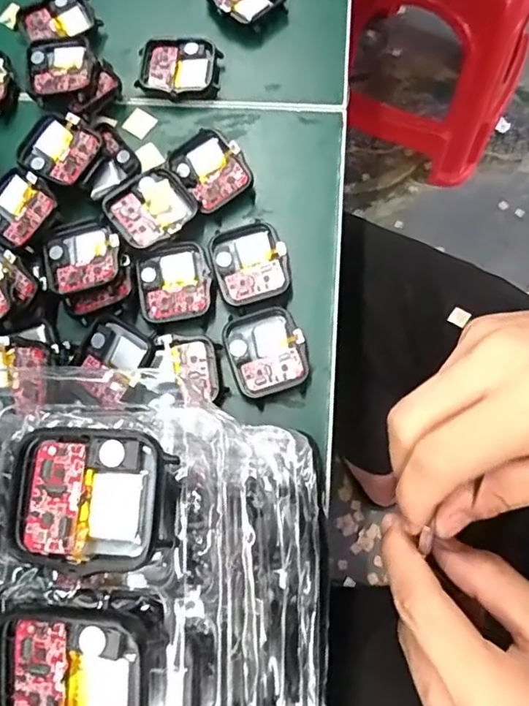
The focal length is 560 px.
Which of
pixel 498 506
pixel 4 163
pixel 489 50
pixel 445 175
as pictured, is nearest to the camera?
pixel 498 506

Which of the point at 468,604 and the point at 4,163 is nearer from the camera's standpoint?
the point at 468,604

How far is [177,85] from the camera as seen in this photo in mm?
328

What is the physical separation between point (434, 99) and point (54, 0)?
1038 millimetres

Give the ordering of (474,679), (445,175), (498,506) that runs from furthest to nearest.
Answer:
1. (445,175)
2. (498,506)
3. (474,679)

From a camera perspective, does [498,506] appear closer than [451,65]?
Yes

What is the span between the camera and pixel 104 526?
0.515 ft

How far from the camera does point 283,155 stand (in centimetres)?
32.1

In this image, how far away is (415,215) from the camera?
1.127m

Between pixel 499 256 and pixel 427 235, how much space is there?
0.473 feet

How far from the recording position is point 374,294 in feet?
1.748

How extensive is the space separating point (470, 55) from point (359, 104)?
22.8 centimetres

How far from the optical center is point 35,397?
263 mm

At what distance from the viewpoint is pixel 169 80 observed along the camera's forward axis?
325 mm

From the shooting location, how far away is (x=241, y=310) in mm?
292

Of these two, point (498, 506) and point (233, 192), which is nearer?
point (498, 506)

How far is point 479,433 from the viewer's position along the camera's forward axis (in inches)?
8.11

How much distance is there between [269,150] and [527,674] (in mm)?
276

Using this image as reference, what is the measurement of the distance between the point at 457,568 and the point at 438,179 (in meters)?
1.020

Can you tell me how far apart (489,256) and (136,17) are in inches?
36.14

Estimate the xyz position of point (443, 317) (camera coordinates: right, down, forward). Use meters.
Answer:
(0.163, -0.032, 0.513)

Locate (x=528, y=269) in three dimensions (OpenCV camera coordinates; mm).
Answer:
(514, -163, 1093)

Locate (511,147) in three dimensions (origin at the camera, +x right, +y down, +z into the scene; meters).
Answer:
(0.508, -0.422, 1.156)
